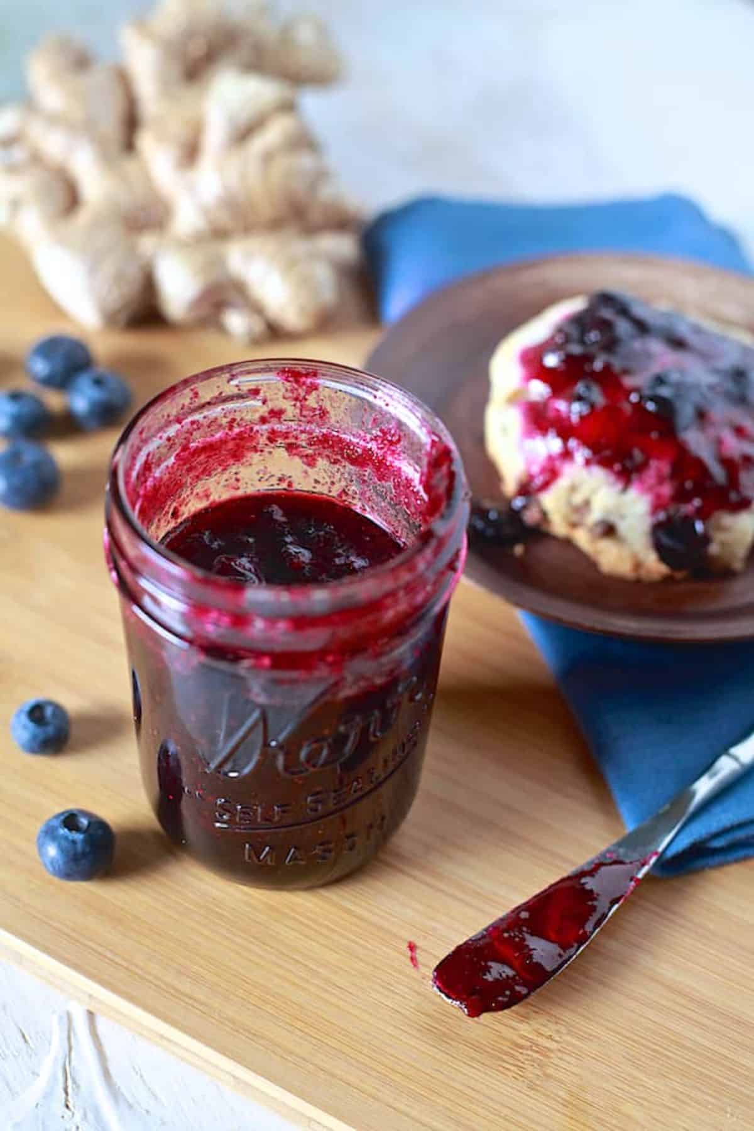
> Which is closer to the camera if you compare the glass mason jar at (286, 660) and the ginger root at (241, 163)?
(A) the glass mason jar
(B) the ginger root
(A)
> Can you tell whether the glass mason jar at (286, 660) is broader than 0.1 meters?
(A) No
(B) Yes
(A)
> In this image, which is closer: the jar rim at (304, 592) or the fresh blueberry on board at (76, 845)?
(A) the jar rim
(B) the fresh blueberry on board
(A)
